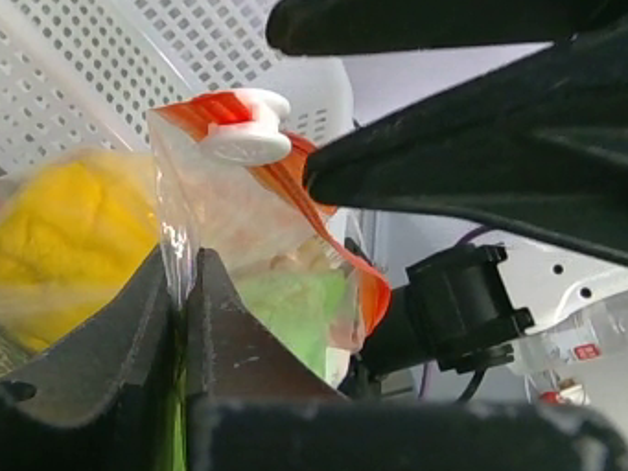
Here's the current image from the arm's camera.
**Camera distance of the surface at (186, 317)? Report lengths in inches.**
Approximately 4.2 in.

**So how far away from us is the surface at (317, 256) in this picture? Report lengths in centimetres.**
It's roughly 15.5 cm from the lens.

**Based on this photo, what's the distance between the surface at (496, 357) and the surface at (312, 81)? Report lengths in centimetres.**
approx 23.4 cm

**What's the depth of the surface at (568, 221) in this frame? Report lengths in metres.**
It's about 0.141 m away.

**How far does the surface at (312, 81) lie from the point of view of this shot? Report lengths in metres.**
I'd estimate 0.532 m.

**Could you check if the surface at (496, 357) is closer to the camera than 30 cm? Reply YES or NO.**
NO

